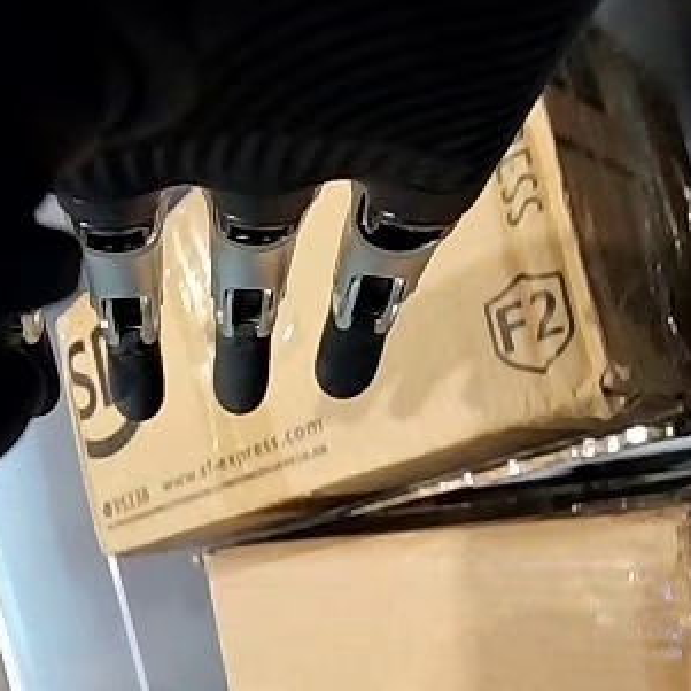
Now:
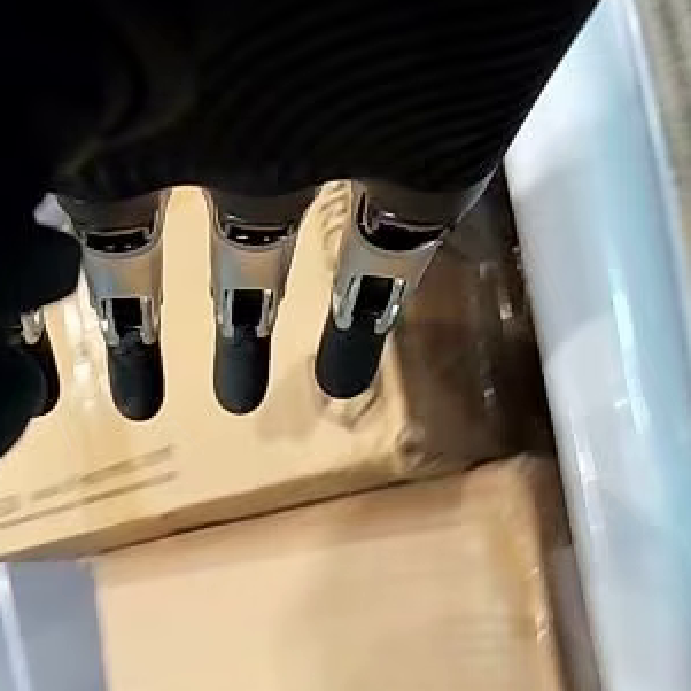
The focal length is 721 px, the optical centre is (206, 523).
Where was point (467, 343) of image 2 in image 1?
[646, 268]
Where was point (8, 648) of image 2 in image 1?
[126, 627]
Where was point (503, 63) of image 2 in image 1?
on the gripper
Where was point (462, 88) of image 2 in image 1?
on the gripper
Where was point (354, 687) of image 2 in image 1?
[521, 648]
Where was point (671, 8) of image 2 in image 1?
out of view
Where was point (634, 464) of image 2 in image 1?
out of view
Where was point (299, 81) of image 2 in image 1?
on the gripper
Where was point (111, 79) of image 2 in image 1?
on the gripper
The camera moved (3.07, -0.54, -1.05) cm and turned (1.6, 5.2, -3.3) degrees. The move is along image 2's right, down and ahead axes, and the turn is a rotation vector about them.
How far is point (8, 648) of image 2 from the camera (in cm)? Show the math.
Same point in image 1: (126, 627)
Lens distortion: small
With the camera's turn undone = (126, 627) rotated by (-1.6, -5.2, 3.3) degrees = (52, 643)
Disparity in x = 52 - 8 = 44 px
Pixels from centre = 52 - 206 = -154 px
Depth = (focal length * move right - pixels from centre * move ahead) / disparity = (721 * 3.07 - (-154) * (-1.05)) / 44 = (2213.47 - 161.7) / 44 = 2051.77 / 44 = 46.6 cm
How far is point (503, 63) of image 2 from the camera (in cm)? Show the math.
Same point in image 1: it moves with the camera, so can't triangulate
Estimated depth: about 6.8 cm
